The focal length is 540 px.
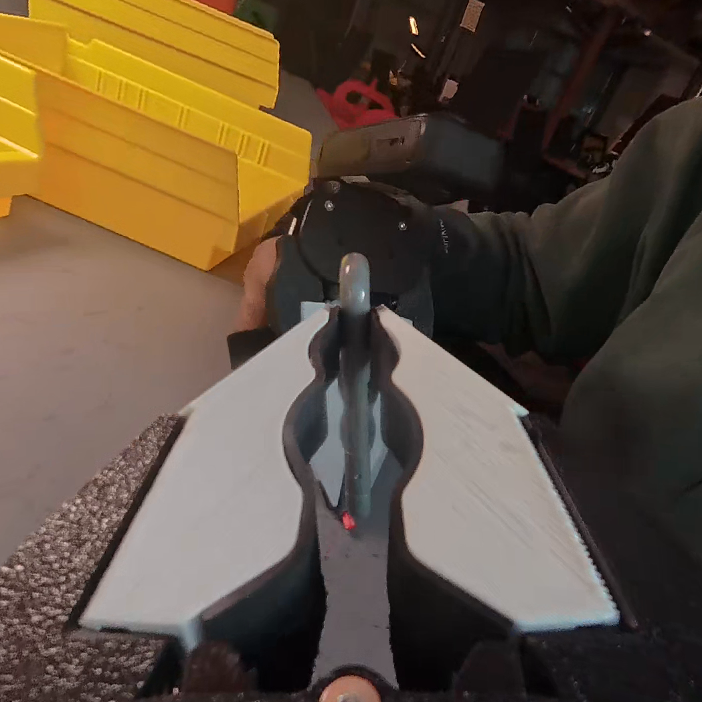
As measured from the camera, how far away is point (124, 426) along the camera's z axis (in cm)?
26.9

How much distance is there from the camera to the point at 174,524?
0.075 meters

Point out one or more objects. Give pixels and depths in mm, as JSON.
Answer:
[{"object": "curved grey tube", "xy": [354, 393], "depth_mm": 147}]

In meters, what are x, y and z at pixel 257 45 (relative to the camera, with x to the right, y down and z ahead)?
(-0.113, -0.369, 0.674)

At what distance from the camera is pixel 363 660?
206 mm

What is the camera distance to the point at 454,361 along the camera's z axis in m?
0.111

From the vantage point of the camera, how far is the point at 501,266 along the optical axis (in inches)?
16.54

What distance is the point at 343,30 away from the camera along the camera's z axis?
504.0 centimetres

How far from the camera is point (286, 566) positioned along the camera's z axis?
0.227 ft

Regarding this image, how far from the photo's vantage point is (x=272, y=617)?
0.068 m

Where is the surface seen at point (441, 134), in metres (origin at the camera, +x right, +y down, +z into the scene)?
(0.034, -0.081, 0.206)
